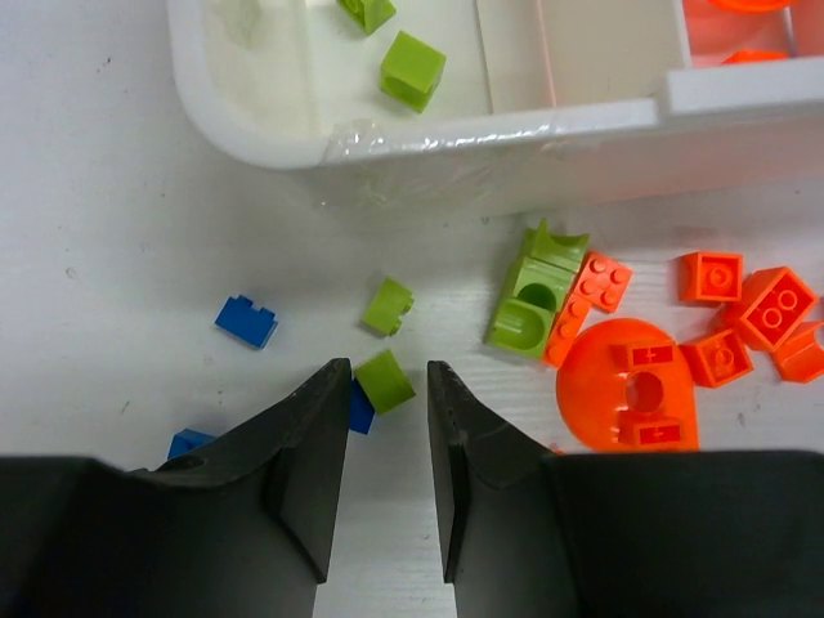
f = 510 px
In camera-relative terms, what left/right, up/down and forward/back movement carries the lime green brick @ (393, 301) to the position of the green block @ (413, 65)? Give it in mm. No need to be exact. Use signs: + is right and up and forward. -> 6, 70, -7
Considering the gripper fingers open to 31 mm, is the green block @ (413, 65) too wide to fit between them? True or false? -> False.
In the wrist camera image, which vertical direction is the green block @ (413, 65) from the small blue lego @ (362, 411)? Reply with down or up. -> up
